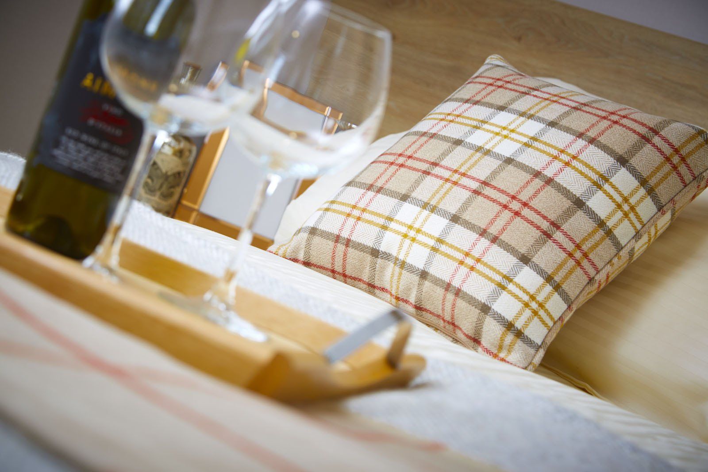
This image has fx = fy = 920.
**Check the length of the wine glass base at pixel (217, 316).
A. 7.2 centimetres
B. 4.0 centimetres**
A.

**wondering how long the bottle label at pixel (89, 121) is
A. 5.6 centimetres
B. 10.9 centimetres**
B.

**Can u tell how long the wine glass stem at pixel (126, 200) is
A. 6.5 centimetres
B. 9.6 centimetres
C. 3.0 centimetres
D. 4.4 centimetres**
B.

